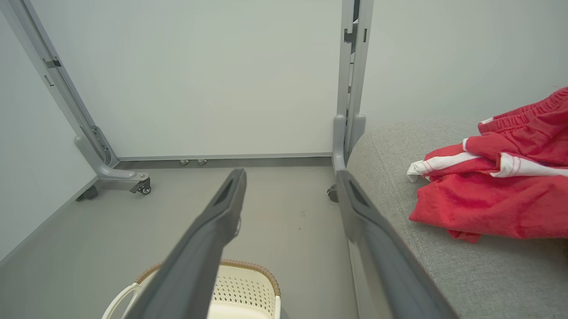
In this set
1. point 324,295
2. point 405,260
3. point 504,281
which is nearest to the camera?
point 405,260

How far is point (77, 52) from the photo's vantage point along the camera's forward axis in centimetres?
72.2

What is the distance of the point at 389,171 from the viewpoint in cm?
38.0

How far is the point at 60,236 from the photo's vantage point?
29.34 inches

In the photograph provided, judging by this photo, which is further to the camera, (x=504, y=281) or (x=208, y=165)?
(x=208, y=165)

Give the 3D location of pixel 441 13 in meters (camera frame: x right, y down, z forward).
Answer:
(0.429, -0.398, 0.594)

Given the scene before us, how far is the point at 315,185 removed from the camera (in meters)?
0.839

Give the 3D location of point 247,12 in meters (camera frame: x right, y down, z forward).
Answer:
(-0.103, -0.421, 0.631)

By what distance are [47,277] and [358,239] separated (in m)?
0.962

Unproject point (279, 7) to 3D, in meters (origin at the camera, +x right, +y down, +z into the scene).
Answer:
(-0.012, -0.427, 0.620)

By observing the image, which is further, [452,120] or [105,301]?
[105,301]

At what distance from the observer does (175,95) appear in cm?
79.1

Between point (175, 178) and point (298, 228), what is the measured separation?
1.914 feet

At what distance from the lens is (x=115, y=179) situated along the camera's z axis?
0.859 metres

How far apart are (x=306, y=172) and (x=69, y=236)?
0.872 m

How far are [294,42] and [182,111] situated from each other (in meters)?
0.468

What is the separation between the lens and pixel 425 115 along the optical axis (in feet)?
2.496

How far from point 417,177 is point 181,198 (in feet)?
2.581

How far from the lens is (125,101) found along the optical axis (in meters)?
0.818

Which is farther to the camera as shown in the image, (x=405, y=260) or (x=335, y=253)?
(x=335, y=253)

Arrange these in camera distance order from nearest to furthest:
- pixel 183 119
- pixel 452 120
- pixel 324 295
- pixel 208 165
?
1. pixel 452 120
2. pixel 324 295
3. pixel 183 119
4. pixel 208 165

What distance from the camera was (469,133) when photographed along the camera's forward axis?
39.8 cm

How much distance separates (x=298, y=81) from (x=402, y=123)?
1.227 ft
